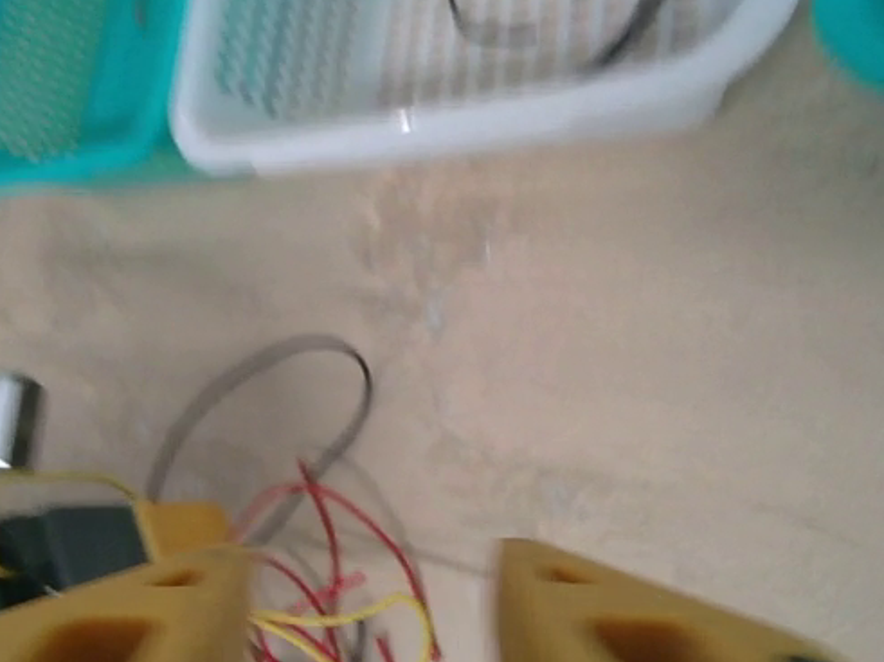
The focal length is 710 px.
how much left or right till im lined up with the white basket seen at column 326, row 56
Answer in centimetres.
2.9 cm to the left
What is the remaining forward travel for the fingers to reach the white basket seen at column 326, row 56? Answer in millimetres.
352 mm
